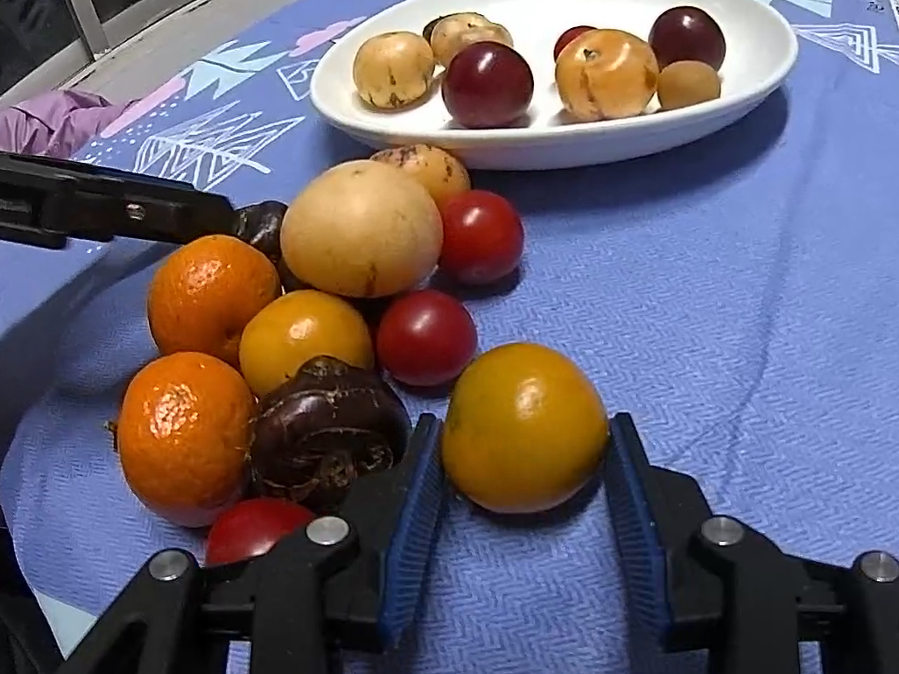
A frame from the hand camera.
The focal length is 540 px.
distance camera to the blue tabletop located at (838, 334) (centimetres)	14.5
width (the yellow-orange fruit) (centimetres)	3.4
the yellow-orange fruit camera depth (centimetres)	10.4
est. distance the yellow-orange fruit located at (524, 426) to the blue tabletop (centimetres)	10.6
